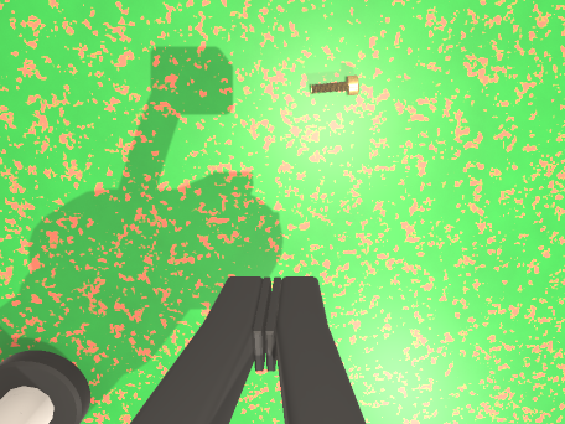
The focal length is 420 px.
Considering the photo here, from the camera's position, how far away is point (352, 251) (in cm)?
36.9

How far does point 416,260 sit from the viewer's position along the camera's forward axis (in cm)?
37.0

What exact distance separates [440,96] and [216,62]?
18.4cm

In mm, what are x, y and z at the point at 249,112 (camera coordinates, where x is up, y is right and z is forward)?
(81, -26, 344)

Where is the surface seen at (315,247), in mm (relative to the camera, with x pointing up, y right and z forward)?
(-31, 30, 370)

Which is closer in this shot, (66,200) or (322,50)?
(322,50)

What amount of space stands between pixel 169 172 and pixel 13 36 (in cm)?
15.2

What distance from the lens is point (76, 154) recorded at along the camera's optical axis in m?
0.356

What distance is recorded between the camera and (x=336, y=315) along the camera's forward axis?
1.260 feet

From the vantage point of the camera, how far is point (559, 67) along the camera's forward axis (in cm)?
32.9

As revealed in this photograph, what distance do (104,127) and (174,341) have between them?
19.7 cm

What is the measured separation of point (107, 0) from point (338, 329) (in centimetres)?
33.2

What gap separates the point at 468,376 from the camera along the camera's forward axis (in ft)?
1.299

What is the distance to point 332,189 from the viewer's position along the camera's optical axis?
0.357m

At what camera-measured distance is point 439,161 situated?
0.349 metres
